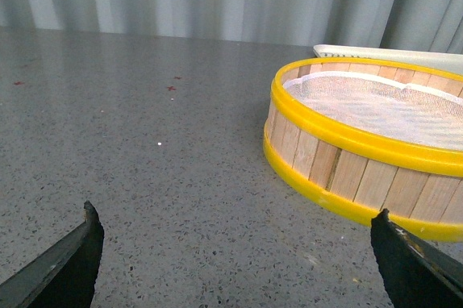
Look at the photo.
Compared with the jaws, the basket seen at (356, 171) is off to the right.
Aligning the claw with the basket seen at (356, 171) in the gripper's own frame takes 9.5 cm right and 4.7 cm down.
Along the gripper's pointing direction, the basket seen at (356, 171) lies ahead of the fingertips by 10.8 cm.
